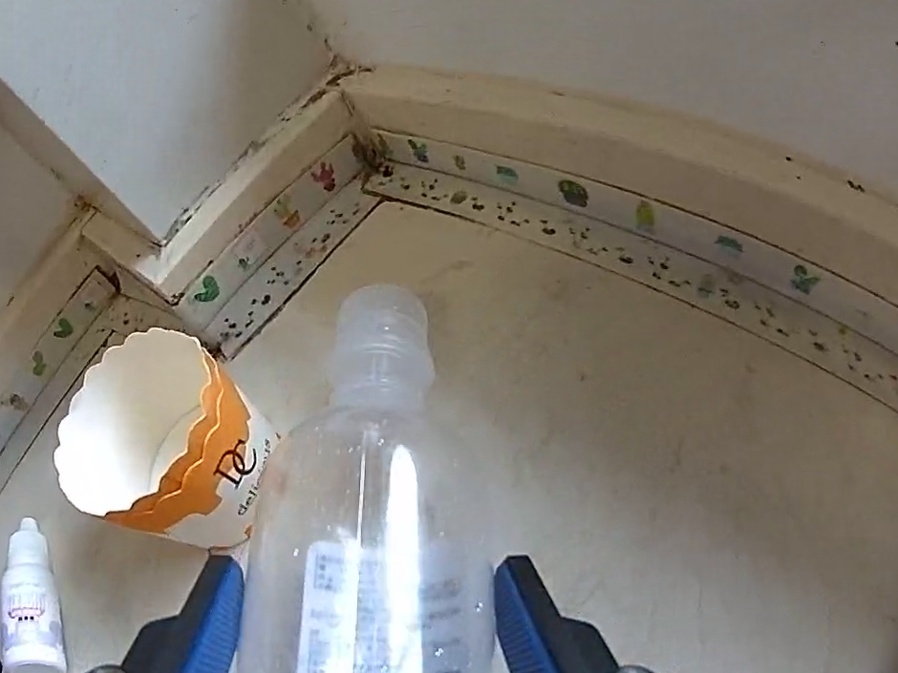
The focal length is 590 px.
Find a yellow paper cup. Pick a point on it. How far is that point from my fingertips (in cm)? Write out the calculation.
Where the fingertips would meet: at (371, 573), depth ≈ 12.9 cm
Yellow paper cup: at (151, 385), depth ≈ 15.3 cm
Forward = object depth - fingertip depth = 15.3 - 12.9 = 2.4 cm
Right of the fingertips ≈ -6.0 cm
Down from the fingertips ≈ -4.4 cm
Total distance = √(forward² + right² + down²) = √(2.4² + (-6.0)² + (-4.4)²) = 7.8 cm
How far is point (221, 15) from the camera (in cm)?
16.1
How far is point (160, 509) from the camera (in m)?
0.14
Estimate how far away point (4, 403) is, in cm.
24.4
